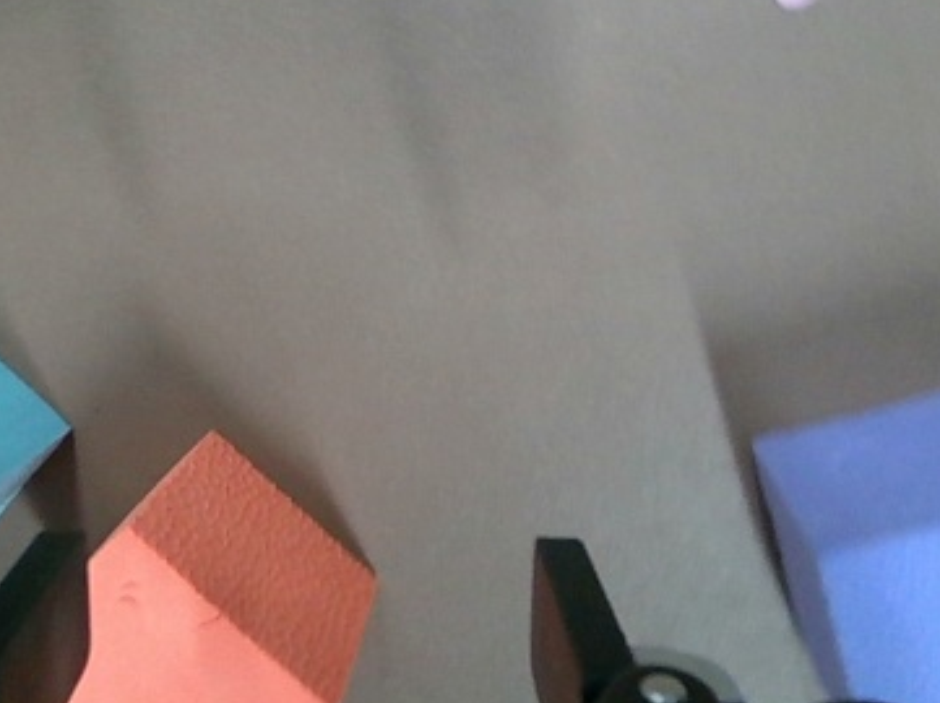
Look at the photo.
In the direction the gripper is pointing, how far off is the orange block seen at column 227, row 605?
approx. 4.8 centimetres
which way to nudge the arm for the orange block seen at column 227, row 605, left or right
left
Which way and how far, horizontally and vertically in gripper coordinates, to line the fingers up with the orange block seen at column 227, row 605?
2.1 centimetres to the left; 2.3 centimetres down
